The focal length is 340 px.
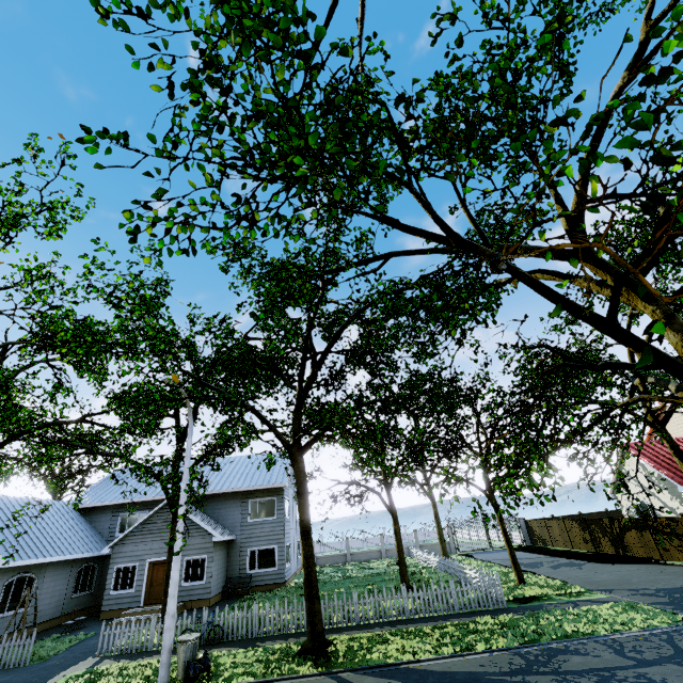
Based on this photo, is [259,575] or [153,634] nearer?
[153,634]

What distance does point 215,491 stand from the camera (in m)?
24.1

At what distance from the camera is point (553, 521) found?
2936 centimetres

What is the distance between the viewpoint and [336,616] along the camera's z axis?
1355 centimetres

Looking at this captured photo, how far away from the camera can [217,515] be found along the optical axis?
2397 cm

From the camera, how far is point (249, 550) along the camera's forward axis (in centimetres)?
2302

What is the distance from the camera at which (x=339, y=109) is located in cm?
716

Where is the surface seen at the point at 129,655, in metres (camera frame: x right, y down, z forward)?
(-7.87, 11.68, 12.69)

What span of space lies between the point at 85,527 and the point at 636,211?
30.9 meters

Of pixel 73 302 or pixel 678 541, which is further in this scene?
pixel 678 541

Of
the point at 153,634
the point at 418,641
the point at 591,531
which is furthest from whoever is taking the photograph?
the point at 591,531

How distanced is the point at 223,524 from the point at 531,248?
2548 cm

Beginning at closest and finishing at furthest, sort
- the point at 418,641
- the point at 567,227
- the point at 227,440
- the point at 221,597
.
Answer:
1. the point at 567,227
2. the point at 418,641
3. the point at 227,440
4. the point at 221,597

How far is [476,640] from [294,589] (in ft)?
48.4

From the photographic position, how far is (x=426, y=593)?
13.9 m

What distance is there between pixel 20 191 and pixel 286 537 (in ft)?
77.9

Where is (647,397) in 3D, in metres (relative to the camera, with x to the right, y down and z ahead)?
(4.80, 0.88, 5.36)

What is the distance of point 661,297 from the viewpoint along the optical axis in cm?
160

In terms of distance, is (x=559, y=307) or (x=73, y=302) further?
(x=73, y=302)

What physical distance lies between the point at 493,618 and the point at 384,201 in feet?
50.4

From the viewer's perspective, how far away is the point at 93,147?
2951mm

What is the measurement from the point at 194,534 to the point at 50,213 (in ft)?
61.3

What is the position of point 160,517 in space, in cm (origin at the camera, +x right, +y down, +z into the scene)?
(-1127, 1094, 2128)
